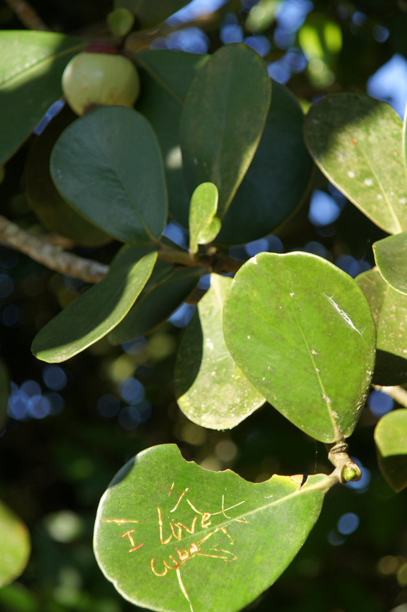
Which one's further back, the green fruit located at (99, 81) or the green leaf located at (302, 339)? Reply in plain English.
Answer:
Farther: the green fruit
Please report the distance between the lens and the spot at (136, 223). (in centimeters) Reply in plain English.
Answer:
Approximately 42.6 cm.
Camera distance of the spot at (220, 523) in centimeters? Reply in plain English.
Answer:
Somewhere near 32.4 cm.
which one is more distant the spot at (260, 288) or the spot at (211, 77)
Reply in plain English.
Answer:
The more distant is the spot at (211, 77).
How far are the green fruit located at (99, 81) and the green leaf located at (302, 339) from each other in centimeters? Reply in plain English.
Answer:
approx 30.1 cm
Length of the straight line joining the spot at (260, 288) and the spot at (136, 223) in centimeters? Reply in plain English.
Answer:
My estimate is 13.1 cm.
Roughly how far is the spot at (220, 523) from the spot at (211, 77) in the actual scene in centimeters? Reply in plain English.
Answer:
Close to 27.8 cm.
